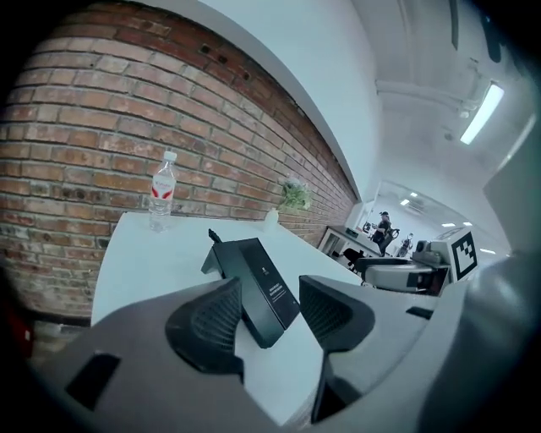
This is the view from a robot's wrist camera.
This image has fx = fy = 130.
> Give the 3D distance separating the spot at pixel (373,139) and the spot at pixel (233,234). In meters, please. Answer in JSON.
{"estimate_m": 2.230}
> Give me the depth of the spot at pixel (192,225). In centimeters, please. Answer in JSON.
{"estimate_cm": 43.1}
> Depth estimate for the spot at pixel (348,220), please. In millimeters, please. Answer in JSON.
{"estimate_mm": 2756}
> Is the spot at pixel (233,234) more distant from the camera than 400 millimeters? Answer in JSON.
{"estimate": true}
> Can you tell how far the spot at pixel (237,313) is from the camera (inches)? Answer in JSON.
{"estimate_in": 3.4}
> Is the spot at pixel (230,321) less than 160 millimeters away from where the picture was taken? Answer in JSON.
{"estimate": true}
